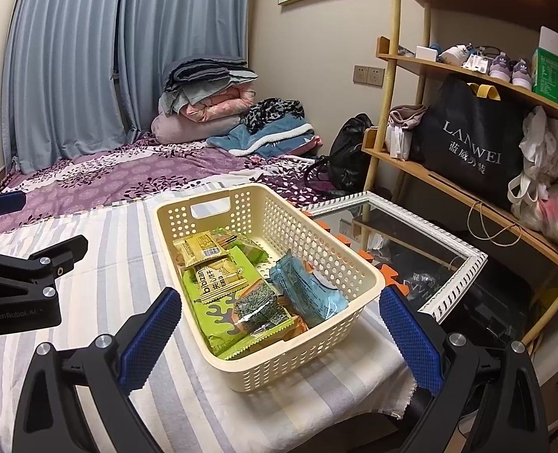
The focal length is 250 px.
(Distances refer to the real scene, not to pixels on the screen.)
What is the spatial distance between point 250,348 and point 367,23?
49.54 inches

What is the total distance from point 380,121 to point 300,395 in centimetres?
71.3

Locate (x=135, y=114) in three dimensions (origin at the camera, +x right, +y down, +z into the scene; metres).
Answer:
(-0.939, -0.722, 1.306)

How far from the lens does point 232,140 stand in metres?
1.37

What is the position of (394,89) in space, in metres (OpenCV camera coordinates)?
(0.478, -0.559, 0.830)

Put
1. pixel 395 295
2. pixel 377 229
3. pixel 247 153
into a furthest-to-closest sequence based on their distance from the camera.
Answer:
pixel 247 153 → pixel 377 229 → pixel 395 295

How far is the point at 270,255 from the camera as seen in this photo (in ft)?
1.39

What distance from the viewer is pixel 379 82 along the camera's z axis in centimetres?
87.3

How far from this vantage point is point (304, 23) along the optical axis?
109.1cm

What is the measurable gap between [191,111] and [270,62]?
0.67 m

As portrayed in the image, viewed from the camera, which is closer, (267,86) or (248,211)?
(248,211)

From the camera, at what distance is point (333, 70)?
105.8 cm

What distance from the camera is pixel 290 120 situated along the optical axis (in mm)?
1299

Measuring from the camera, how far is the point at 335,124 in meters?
1.17

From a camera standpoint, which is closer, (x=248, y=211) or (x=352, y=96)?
(x=248, y=211)

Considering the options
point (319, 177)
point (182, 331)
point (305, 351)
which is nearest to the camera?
point (305, 351)

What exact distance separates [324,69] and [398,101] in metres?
0.48

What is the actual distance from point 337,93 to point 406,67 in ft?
1.69

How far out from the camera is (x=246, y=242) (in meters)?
0.38

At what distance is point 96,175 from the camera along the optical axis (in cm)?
94.5

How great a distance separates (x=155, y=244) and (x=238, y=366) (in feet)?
1.15

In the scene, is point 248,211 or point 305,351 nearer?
point 305,351

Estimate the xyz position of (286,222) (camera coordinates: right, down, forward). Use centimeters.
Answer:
(1.1, -0.6, 37.5)
